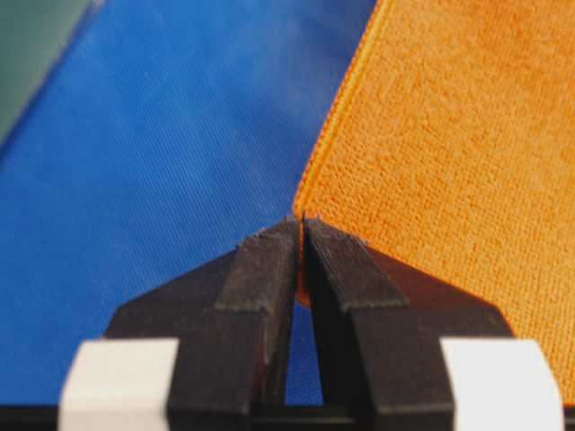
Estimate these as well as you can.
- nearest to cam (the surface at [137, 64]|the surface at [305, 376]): surface at [305, 376]
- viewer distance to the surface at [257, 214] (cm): 22.0
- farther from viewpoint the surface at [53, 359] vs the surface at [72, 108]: surface at [72, 108]
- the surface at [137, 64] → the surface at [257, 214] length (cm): 8.9
